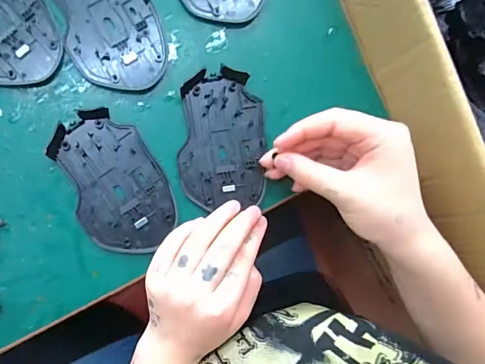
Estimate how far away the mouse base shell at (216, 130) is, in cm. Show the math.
Opposite edges: (222, 66), (221, 205)
Physical size: about 11.3 cm
Size in pixels = sqrt((222 - 221)^2 + (205 - 66)^2) = 139 px
Focal length: about 370 px
Depth = focal length * physical size / size in pixels = 370 * 11.3 / 139 = 30.1 cm
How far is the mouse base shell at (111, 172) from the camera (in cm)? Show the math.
Opposite edges: (78, 111), (149, 253)
Physical size: about 12.4 cm
Size in pixels = sqrt((149 - 78)^2 + (253 - 111)^2) = 159 px
Depth = focal length * physical size / size in pixels = 370 * 12.4 / 159 = 28.9 cm
